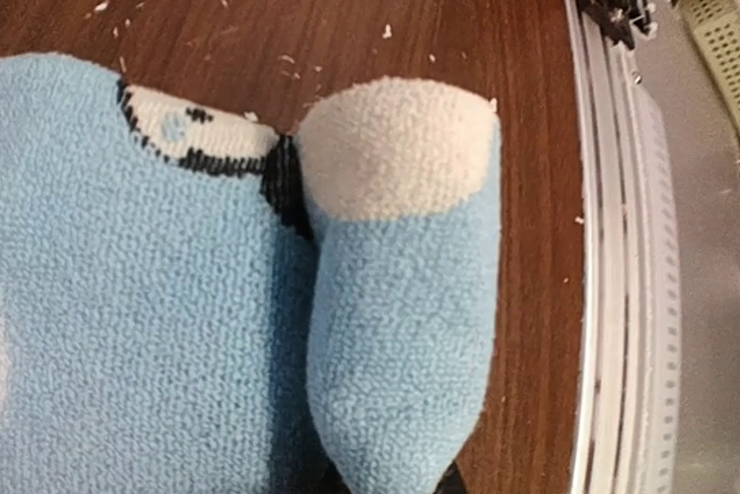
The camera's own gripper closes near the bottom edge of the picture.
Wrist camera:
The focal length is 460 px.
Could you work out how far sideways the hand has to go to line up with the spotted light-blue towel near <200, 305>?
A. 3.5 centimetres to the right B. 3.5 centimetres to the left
B. 3.5 centimetres to the left
